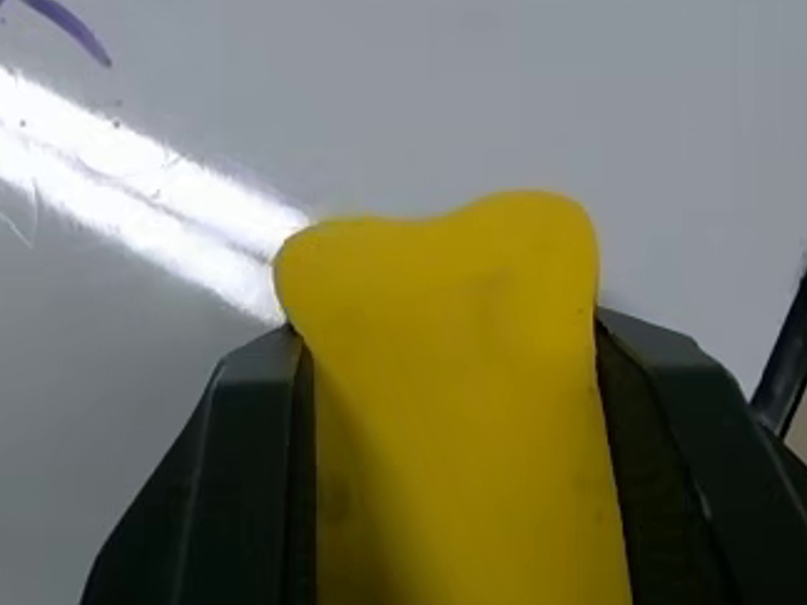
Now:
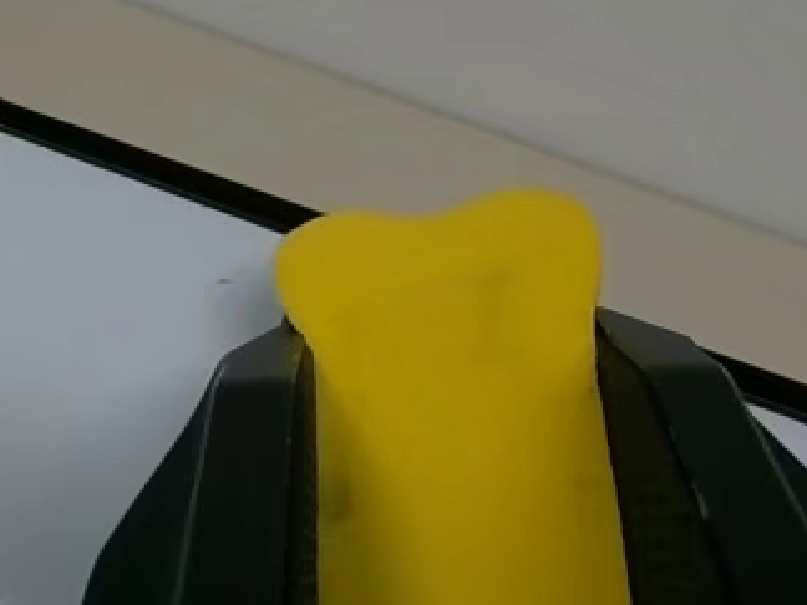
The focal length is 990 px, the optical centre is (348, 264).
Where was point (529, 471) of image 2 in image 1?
moved
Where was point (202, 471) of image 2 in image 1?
on the gripper
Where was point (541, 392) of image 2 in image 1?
moved
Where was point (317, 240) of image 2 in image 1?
moved
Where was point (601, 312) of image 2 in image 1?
on the gripper
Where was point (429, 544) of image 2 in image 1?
moved
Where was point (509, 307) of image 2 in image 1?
moved
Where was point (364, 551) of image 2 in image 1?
moved
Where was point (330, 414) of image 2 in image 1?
moved
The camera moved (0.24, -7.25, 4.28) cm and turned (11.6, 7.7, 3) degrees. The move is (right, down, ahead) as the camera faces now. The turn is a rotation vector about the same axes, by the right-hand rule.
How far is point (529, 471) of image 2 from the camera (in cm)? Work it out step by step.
In image 1: it moved, so can't triangulate
Estimated depth: about 8.9 cm
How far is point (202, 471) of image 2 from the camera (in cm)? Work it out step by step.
In image 1: it moves with the camera, so can't triangulate
Estimated depth: about 7.2 cm
